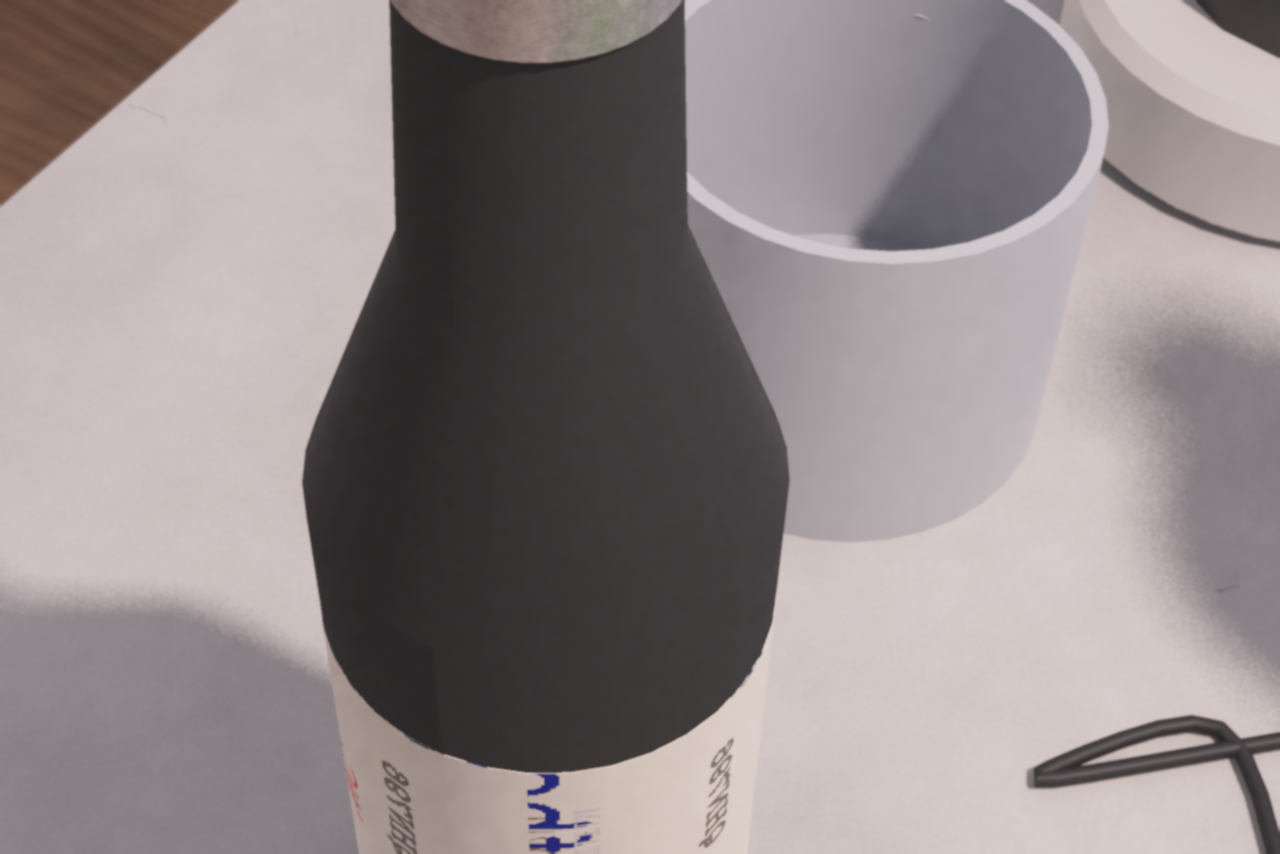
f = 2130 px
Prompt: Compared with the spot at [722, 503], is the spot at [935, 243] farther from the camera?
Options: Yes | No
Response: Yes

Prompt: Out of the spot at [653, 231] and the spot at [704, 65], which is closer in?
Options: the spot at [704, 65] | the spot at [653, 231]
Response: the spot at [653, 231]

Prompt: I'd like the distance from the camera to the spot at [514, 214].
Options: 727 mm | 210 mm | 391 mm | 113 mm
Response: 210 mm

